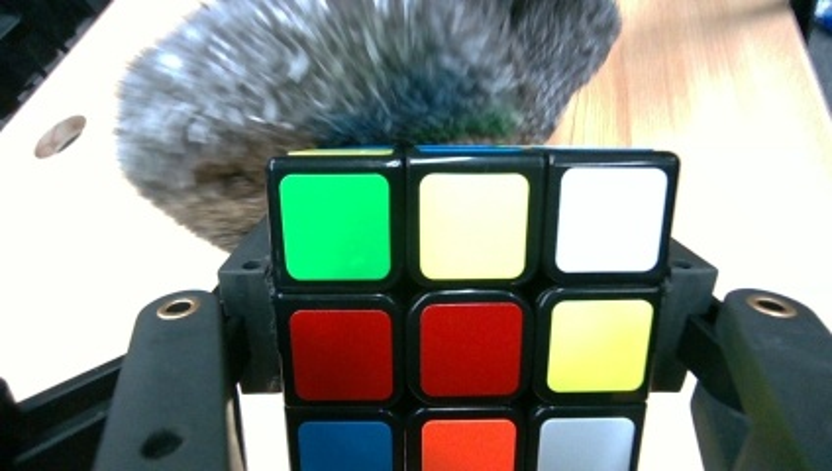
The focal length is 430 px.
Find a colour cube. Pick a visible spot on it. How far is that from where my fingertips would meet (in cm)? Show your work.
Where the fingertips would meet: at (435, 217), depth ≈ 10.8 cm
Colour cube: at (469, 271), depth ≈ 7.2 cm
Ahead = object depth - fingertip depth = 7.2 - 10.8 = -3.6 cm
Right of the fingertips ≈ 0.4 cm
Down from the fingertips ≈ 1.1 cm
Distance = √(ahead² + right² + down²) = √((-3.6)² + 0.4² + 1.1²) = 3.8 cm
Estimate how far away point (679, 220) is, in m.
0.186
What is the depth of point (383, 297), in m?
0.072
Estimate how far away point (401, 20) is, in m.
0.083
